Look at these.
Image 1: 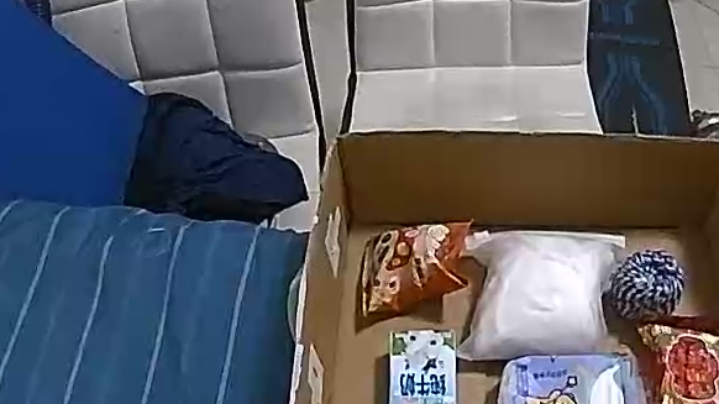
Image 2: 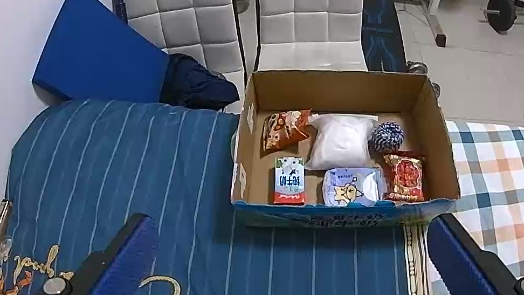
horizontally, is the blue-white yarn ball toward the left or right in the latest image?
Right

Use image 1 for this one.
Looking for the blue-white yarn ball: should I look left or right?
Right

